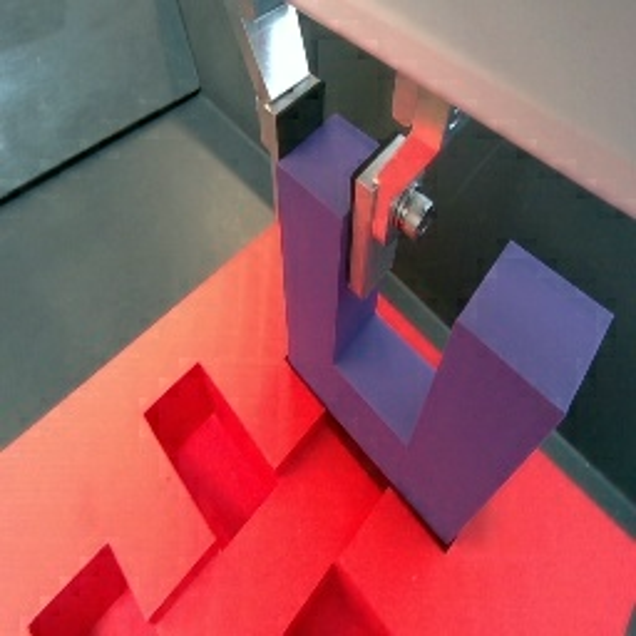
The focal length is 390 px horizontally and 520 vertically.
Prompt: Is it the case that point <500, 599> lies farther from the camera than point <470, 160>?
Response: no

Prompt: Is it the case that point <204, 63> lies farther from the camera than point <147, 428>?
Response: yes

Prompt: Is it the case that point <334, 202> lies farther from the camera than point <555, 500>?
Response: no

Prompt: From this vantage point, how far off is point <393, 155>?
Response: 4.4 inches

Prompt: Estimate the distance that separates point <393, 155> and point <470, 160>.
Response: 6.3 inches

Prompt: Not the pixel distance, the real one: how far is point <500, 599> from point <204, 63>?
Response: 16.4 inches

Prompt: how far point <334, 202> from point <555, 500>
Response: 5.8 inches

